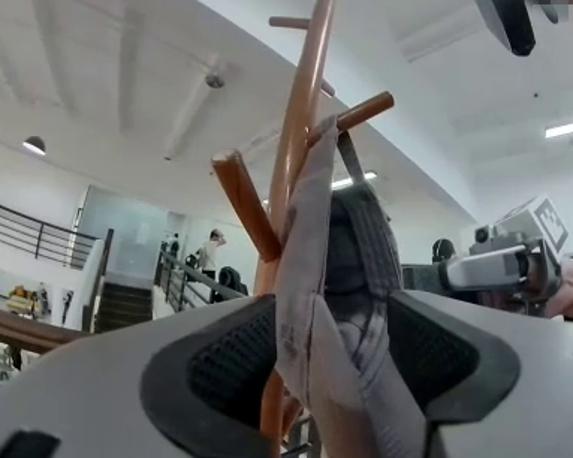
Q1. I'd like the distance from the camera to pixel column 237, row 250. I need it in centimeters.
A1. 455.0 cm

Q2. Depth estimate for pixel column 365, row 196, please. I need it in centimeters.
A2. 12.9 cm

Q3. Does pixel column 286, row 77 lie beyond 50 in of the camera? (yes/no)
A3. no

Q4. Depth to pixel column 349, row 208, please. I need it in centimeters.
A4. 13.0 cm

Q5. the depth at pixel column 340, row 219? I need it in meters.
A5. 0.131 m

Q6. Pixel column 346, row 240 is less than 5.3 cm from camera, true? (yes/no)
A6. no

